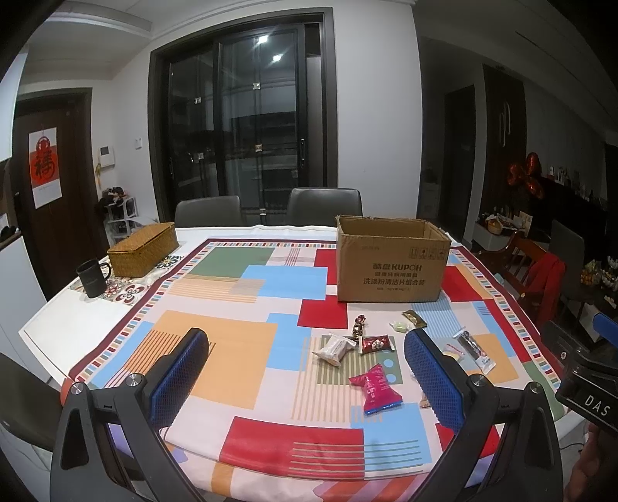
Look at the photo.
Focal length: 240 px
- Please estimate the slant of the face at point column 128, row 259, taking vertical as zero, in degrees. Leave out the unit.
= 3
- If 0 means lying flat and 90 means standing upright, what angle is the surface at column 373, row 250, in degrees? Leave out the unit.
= 89
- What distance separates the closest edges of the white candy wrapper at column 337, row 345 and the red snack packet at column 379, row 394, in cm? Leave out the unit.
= 3
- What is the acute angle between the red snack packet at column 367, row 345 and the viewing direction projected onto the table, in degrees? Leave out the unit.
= 87
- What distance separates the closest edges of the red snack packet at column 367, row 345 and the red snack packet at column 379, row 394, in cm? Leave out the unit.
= 5
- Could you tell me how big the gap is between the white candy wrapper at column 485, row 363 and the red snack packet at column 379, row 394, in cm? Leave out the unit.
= 17
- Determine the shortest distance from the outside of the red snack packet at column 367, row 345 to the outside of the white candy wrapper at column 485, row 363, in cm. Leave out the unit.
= 14
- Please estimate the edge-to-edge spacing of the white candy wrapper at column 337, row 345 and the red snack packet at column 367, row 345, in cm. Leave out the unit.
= 1
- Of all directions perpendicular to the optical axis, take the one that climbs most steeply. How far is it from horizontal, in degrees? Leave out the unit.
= 66
